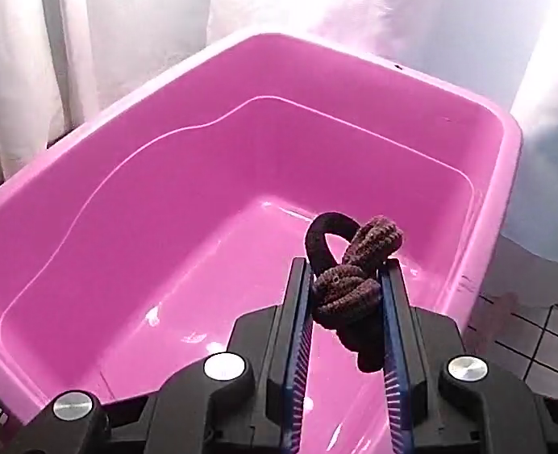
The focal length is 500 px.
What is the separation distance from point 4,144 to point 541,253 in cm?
52.1

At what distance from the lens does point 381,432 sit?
18.3cm

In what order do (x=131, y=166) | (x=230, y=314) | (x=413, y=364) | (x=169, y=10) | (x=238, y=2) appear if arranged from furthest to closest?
1. (x=169, y=10)
2. (x=238, y=2)
3. (x=230, y=314)
4. (x=131, y=166)
5. (x=413, y=364)

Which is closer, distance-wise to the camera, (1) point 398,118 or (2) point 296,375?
(2) point 296,375

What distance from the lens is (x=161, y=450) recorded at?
0.064 meters

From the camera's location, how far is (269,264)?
46.7cm

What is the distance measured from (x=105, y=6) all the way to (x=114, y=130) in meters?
0.215

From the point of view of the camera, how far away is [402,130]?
0.396 meters

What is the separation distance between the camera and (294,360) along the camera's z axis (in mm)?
85

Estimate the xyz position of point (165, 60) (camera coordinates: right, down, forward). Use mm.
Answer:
(-140, -194, 562)

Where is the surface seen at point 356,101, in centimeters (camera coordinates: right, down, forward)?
(6.4, -10.6, 40.5)

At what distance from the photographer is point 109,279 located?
369mm

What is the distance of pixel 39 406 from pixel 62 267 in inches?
5.97

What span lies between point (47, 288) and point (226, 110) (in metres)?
0.213

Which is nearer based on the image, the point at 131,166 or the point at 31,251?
the point at 31,251

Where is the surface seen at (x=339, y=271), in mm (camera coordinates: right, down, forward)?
(13, 10, 112)

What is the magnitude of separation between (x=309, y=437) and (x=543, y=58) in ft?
1.105

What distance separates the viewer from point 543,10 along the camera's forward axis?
0.331 metres

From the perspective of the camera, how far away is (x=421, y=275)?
457mm

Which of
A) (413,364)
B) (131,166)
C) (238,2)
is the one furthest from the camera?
(238,2)

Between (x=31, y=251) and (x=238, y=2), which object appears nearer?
(x=31, y=251)

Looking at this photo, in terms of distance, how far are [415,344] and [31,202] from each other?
0.851ft

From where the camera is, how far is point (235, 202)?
1.618ft
